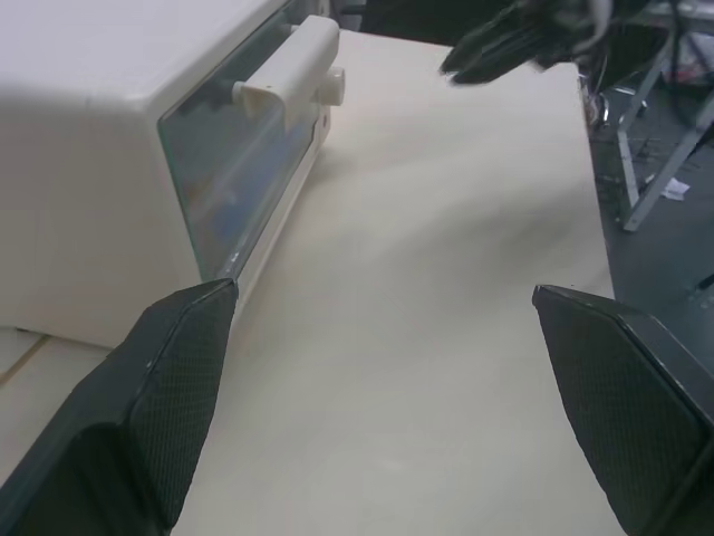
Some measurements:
Along the viewing axis, the spot at (x=547, y=54) lies beyond the spot at (x=619, y=427) by 20.2 cm.
The distance between the lens and the spot at (x=182, y=306) is 7.6 cm.
The direct distance between the spot at (x=187, y=296) and the spot at (x=547, y=54) works out to 28.1 cm.
In camera coordinates, the spot at (x=233, y=276) has a depth of 25.3 cm.
The estimated distance from the spot at (x=632, y=415) to the spot at (x=162, y=373) is 7.1 cm.
